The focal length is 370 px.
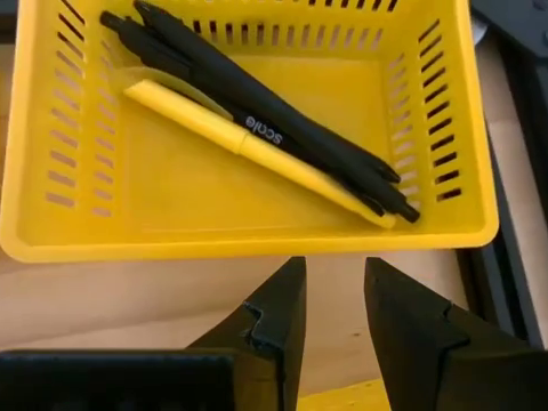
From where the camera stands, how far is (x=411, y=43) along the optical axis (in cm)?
16.0

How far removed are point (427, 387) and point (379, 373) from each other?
109mm

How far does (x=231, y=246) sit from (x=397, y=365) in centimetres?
5.8

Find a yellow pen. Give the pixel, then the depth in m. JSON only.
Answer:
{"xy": [250, 148], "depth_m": 0.163}

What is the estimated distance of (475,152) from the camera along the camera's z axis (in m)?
0.123

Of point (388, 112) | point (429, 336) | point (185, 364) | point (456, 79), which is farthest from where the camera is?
point (388, 112)

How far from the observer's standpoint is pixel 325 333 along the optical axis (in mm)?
165

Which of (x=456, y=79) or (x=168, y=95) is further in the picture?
(x=168, y=95)

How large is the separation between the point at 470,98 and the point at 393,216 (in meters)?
0.057

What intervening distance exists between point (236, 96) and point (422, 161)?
3.32 inches

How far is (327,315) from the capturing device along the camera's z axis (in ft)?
0.547

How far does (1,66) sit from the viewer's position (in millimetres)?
176

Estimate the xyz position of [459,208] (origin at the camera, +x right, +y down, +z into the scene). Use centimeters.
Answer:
(6.8, 0.1, 13.2)

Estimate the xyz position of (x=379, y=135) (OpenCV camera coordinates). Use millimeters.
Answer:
(53, -35, 182)

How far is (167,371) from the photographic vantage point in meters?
0.036

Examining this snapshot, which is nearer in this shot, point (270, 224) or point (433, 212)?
point (433, 212)

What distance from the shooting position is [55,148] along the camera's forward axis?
0.419 feet

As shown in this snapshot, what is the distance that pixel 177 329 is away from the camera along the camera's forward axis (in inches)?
6.43
